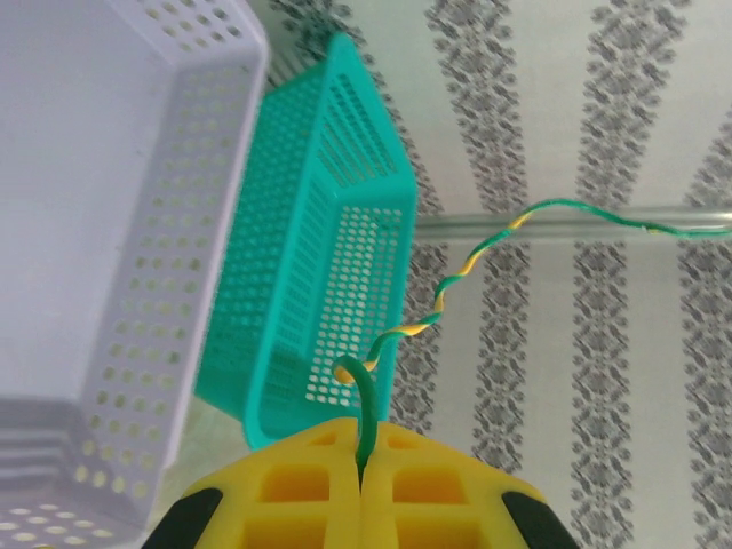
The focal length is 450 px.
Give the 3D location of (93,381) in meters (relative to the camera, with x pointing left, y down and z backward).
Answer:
(0.166, 0.065, -0.279)

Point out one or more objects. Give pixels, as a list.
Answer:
- green-and-yellow twisted cable [439, 301]

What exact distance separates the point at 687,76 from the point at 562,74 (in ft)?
0.368

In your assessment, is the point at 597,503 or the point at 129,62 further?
the point at 597,503

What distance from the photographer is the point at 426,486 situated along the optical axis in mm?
73

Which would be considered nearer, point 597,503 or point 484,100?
point 484,100

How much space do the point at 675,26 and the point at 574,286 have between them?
381mm

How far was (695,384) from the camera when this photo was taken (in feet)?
1.905

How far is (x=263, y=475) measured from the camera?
6.9cm

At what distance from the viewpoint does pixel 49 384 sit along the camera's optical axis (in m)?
0.264

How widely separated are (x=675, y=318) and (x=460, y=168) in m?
0.361

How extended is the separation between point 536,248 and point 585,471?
1.080 feet

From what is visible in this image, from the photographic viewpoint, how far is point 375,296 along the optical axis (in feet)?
1.793

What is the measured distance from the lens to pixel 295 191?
329 millimetres

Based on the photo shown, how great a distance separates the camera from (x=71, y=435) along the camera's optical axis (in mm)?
272

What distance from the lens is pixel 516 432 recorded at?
2.116 feet

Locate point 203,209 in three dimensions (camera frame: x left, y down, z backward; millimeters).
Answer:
(101, -45, -293)
